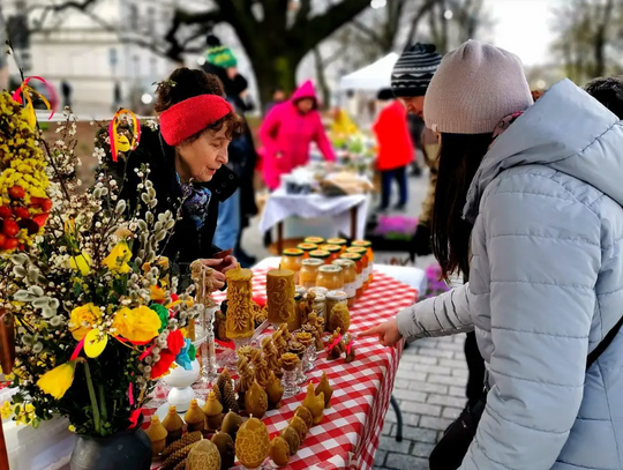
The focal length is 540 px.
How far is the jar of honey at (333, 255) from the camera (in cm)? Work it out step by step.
Edge pixels: (320, 248), (341, 248)
True size ≈ 9.6 cm
Size in the image = 341 - 320 = 21 px
Depth = focal length · true size / size in the image = 540 · 9.6 / 21 = 246.9 cm
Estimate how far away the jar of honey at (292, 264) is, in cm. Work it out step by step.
Edge pixels: (301, 249), (295, 283)
True size ≈ 15.5 cm
Size in the image = √((301 - 295)² + (283 - 249)²) = 35 px
Depth = focal length · true size / size in the image = 540 · 15.5 / 35 = 239.1 cm
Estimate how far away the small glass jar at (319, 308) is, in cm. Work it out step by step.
Edge pixels: (324, 294), (324, 323)
True size ≈ 10.8 cm
Size in the image = 323 - 294 = 29 px
Depth = focal length · true size / size in the image = 540 · 10.8 / 29 = 201.1 cm
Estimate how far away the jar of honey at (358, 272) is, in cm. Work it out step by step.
Edge pixels: (345, 252), (361, 293)
True size ≈ 19.5 cm
Size in the image = √((361 - 345)² + (293 - 252)²) = 44 px
Depth = focal length · true size / size in the image = 540 · 19.5 / 44 = 239.3 cm
